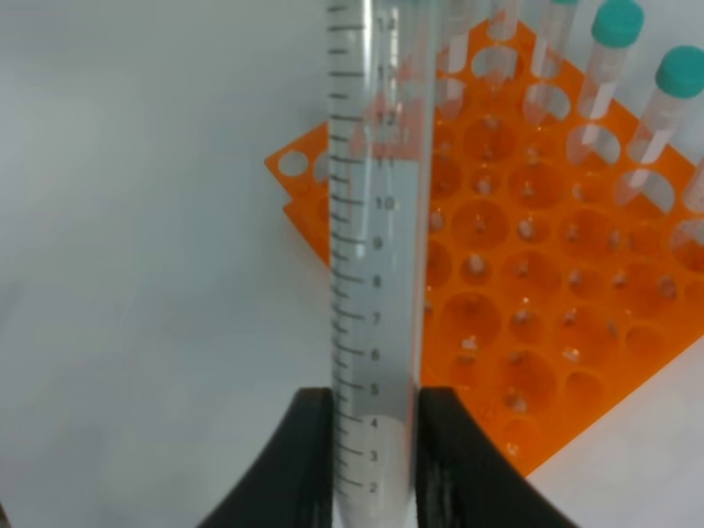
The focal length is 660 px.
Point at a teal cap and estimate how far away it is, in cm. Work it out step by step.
Pixel: (619, 21)
Endpoints: (596, 16), (640, 31)
Size in the image = √((640 - 596)² + (31 - 16)²) = 46 px
Physical size ≈ 1.9 cm
Depth = focal length × physical size / size in the image = 660 × 1.9 / 46 = 27.3 cm
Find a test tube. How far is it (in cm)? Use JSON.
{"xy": [680, 72], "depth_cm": 27.4}
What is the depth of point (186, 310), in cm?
38.2
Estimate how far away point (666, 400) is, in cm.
33.5
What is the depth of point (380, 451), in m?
0.11
